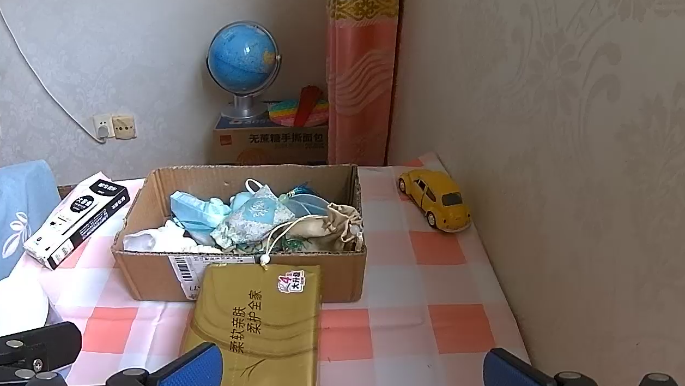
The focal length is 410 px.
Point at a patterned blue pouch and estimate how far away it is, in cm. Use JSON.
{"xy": [250, 223], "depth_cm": 35.9}
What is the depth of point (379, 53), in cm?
81.4
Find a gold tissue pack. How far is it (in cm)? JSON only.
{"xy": [258, 338], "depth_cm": 26.5}
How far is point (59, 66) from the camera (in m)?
1.016
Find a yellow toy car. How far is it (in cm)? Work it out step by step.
Location: (435, 199)
Opposite edges: (422, 211), (455, 181)
Size in the image = sqrt((455 - 422)**2 + (211 - 181)**2) = 45 px
True size ~ 5.3 cm
Depth = focal length * true size / size in the image = 410 * 5.3 / 45 = 48.3 cm
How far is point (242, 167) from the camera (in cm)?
41.4
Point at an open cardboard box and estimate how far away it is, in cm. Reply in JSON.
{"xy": [151, 271], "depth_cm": 32.6}
